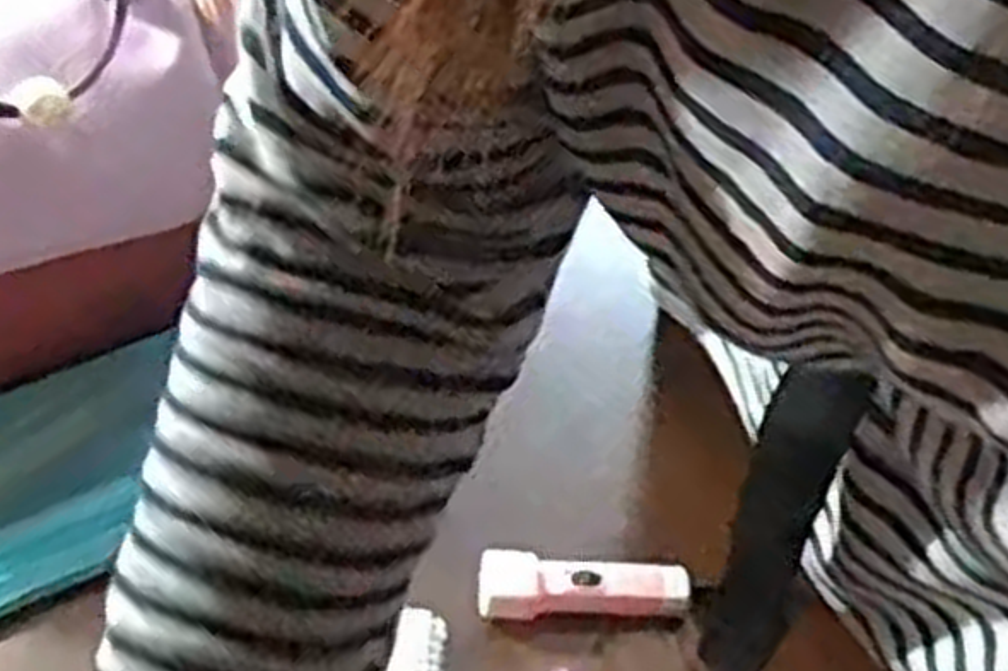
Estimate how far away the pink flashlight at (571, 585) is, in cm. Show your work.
Edges: (477, 586), (691, 585)
Actual span ≈ 9.5 cm
Span in the image = √((691 − 477)² + (586 − 585)²) = 214 px
Focal length ≈ 1360 px
Distance = focal length × actual span ÷ span in the image = 1360 × 9.5 ÷ 214 = 60.4 cm
